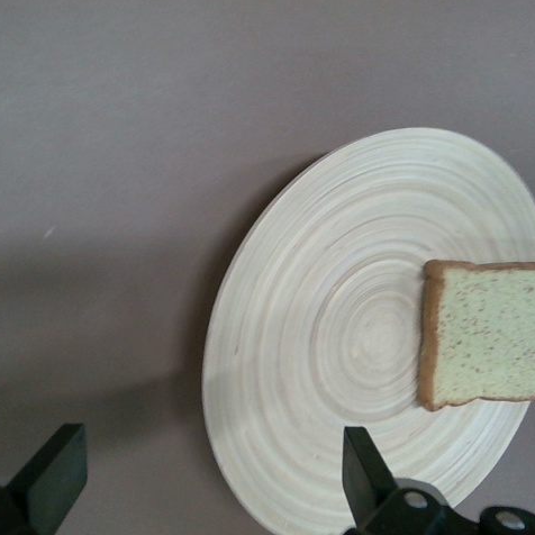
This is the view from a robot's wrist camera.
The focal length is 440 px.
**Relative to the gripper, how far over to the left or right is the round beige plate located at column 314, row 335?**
right 0.058 meters

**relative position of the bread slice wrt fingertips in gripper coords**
right 0.214 meters, up 0.002 meters and forward 0.166 meters

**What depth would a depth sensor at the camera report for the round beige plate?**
0.299 meters

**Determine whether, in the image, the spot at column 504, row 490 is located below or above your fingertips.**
below

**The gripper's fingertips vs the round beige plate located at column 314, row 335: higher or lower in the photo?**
lower

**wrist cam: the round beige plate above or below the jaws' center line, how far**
up 0.006 meters

